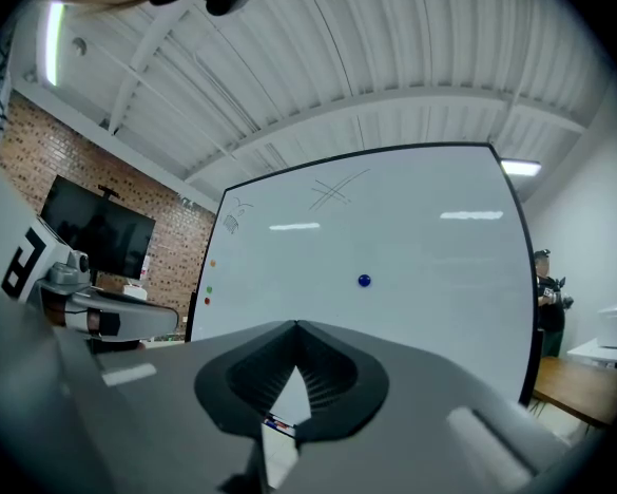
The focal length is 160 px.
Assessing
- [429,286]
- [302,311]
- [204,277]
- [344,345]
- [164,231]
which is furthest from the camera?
[164,231]

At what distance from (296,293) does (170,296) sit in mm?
2831

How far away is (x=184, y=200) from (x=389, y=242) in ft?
9.99

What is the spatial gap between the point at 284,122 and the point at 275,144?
1.330 ft

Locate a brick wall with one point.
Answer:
[98,170]

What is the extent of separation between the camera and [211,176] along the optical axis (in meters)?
2.20

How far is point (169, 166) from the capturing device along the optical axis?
1.93 metres

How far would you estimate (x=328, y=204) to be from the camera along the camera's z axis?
0.50 metres

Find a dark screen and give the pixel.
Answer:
[98,240]

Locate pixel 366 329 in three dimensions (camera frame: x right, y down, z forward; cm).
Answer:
(14.0, 19.8, 35.0)

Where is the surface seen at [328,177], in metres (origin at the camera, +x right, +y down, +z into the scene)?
(0.073, -0.243, 0.531)

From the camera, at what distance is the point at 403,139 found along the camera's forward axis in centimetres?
159.6

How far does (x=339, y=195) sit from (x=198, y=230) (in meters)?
2.87

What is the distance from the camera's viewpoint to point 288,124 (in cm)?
140.1

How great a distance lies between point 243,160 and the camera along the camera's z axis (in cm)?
195.7

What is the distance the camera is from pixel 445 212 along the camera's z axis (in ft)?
1.14

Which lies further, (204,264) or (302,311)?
(204,264)

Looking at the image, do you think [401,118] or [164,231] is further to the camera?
[164,231]

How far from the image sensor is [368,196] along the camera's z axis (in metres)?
0.45
